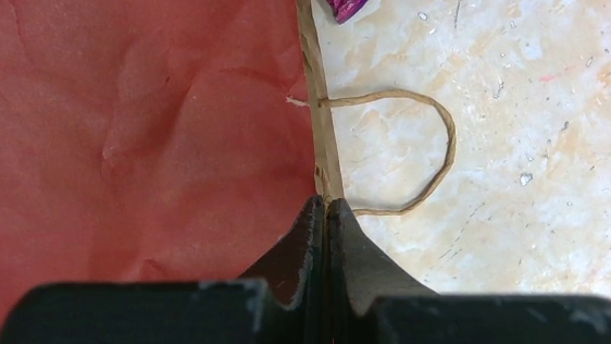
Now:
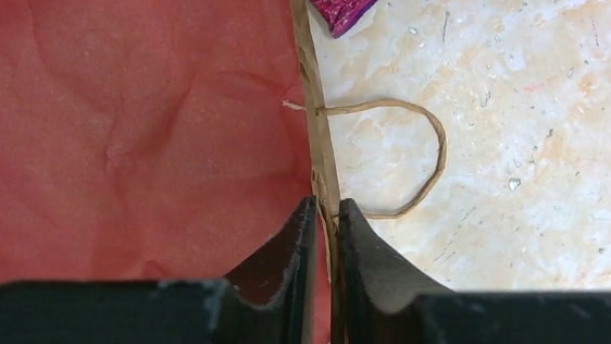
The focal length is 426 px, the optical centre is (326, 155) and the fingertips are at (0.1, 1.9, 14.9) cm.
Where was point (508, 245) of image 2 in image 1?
[517, 242]
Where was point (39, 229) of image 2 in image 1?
[31, 234]
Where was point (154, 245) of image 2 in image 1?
[153, 244]
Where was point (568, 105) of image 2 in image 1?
[585, 96]
